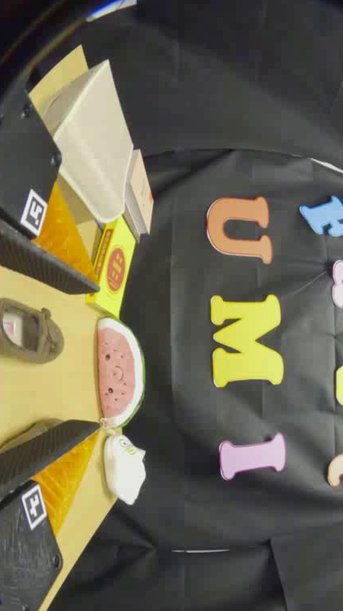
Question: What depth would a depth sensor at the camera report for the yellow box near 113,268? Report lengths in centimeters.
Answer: 72.0 cm.

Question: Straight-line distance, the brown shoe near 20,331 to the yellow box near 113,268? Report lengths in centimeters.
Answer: 41.7 cm.

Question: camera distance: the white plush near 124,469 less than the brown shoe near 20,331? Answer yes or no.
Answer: No.

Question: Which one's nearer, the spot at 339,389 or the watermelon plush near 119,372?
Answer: The watermelon plush near 119,372.

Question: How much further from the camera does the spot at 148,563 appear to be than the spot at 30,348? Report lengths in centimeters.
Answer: 29.0 cm.

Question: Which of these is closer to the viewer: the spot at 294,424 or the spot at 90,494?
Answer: The spot at 90,494.

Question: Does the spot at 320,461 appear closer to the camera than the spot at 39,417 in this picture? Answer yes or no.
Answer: No.

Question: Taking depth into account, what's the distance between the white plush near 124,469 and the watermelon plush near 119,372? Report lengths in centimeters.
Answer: 26.3 cm.

